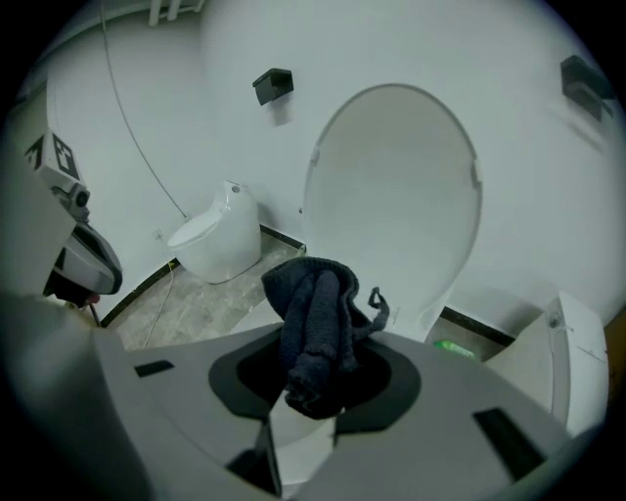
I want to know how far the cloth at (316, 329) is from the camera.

The estimated depth of the cloth at (316, 329) from the camera is 7.7 centimetres.

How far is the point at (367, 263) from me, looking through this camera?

From the lens, the point at (367, 263) is about 31.5 centimetres away.

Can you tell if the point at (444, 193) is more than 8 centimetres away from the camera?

Yes

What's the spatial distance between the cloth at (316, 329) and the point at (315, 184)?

The point at (315, 184) lies at a distance from the cloth at (316, 329) of about 29.9 centimetres.

